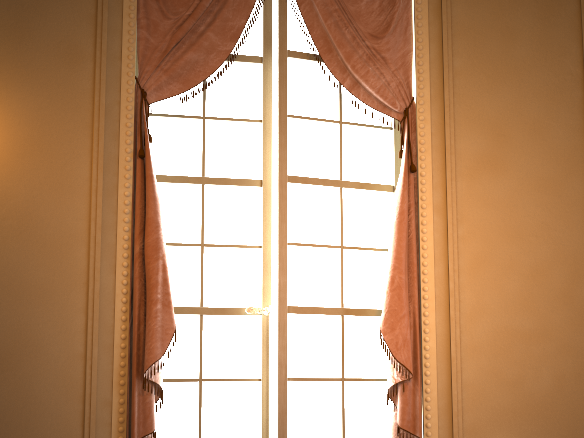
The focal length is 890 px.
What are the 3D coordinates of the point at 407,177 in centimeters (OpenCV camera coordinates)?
(54, -19, 411)

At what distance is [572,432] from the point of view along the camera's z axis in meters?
3.82

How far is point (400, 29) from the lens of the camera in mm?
4319

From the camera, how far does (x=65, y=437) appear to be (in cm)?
362

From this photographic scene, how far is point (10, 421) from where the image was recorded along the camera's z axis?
354cm

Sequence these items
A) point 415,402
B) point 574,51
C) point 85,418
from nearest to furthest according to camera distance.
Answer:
point 85,418 → point 415,402 → point 574,51

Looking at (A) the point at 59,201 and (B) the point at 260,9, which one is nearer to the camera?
(A) the point at 59,201

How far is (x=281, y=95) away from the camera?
428cm

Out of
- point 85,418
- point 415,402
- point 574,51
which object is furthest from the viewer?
point 574,51

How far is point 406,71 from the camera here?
4.29 metres

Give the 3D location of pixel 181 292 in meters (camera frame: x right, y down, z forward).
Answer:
(-0.51, 0.34, 4.14)

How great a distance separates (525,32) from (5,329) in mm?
2704

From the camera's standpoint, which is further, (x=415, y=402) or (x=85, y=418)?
(x=415, y=402)

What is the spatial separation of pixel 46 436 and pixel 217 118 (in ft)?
5.50

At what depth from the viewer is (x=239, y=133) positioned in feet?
14.3

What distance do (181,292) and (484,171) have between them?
1.52 m

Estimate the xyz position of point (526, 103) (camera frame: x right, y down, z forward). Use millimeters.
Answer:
(1107, -545, 4177)

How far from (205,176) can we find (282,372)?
101 centimetres

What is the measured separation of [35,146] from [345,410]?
1.80m

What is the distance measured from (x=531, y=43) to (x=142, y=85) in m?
1.83

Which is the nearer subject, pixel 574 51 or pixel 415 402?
pixel 415 402

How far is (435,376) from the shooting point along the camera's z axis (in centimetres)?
396

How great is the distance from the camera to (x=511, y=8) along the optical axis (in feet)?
14.1
